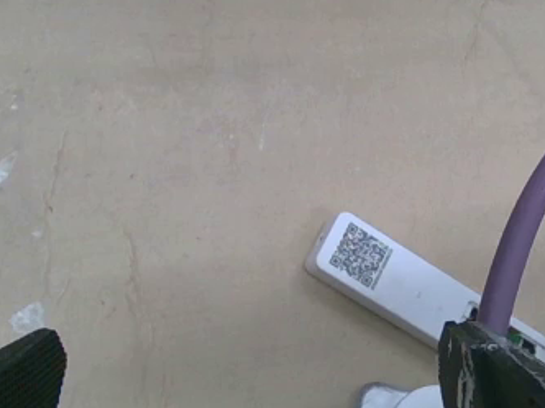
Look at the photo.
the spot at column 5, row 335 depth value: 0.330 meters.
range to the spot at column 204, row 86: 0.384 meters.
the spot at column 485, row 189 depth: 0.422 meters.
the spot at column 371, row 244 depth: 0.369 meters.
proximity winner the spot at column 485, row 261 vs the spot at column 217, row 351: The spot at column 217, row 351.
range the spot at column 485, row 189 to the spot at column 485, row 261: 0.044 meters.
